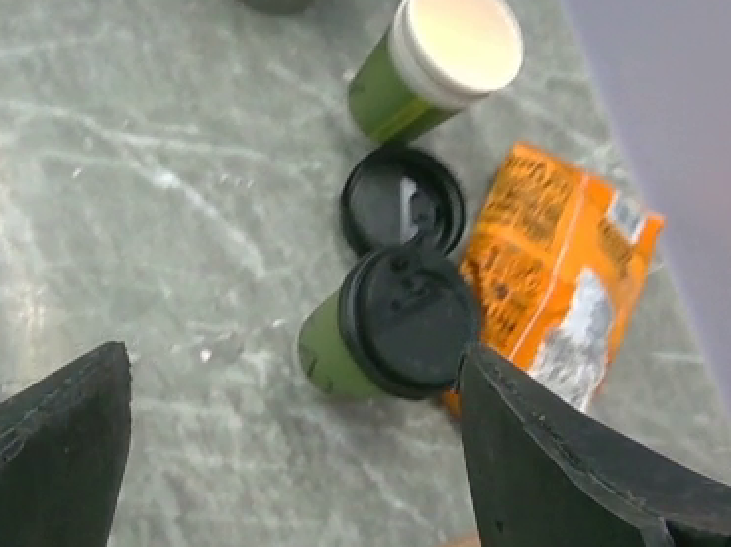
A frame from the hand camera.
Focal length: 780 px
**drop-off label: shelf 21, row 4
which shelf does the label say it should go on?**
it should go on shelf 21.

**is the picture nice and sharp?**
no, it's fairly soft and blurry.

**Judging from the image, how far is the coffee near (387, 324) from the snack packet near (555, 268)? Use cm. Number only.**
22.1

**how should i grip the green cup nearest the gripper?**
gently around its sides, without squeezing hard

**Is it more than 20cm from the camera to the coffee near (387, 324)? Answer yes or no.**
yes

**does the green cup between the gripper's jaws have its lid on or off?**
it has its black lid on.

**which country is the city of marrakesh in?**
marrakesh is in morocco.

